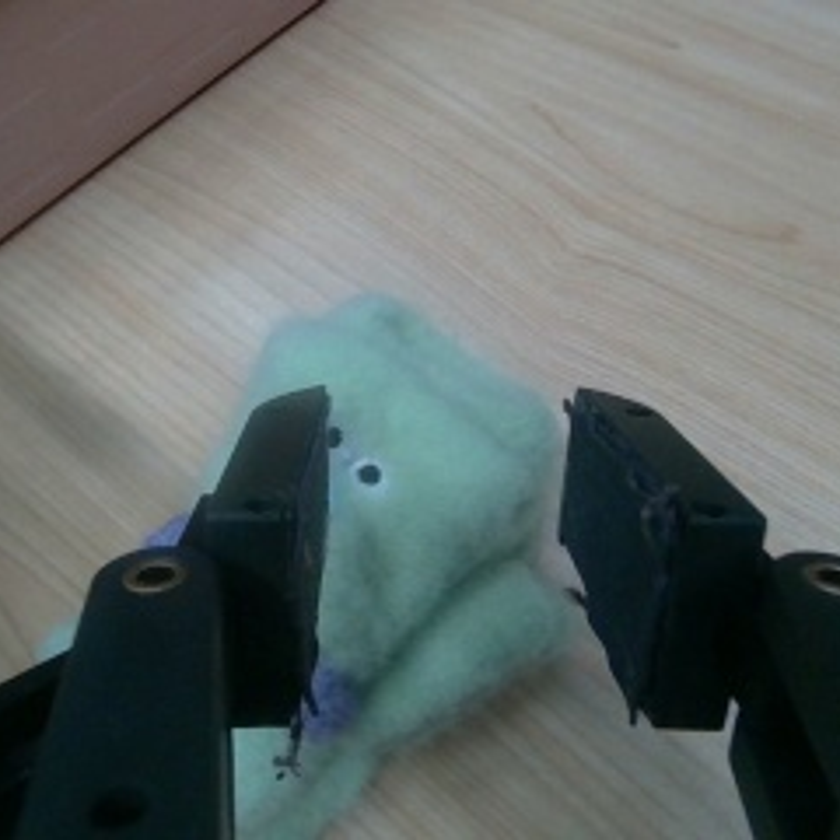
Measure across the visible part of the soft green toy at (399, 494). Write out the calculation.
Actual size ≈ 9.3 cm
Opposite edges: (398, 302), (402, 743)
Size in pixels = √((402 − 398)² + (743 − 302)²) = 441 px
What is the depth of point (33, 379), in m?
0.23
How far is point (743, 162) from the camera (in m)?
0.25
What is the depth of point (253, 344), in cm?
22.7
